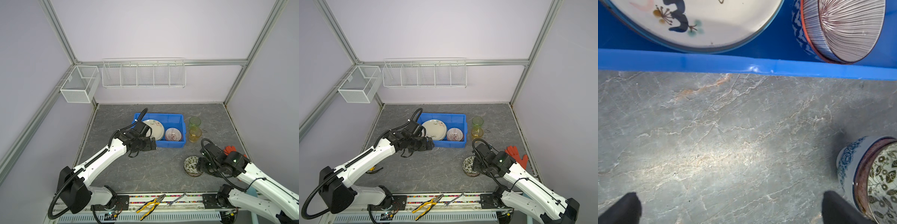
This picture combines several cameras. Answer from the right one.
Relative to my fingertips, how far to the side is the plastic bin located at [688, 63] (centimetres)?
Left: 2.5 centimetres.
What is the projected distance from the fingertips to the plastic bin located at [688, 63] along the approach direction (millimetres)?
Approximately 66 millimetres.
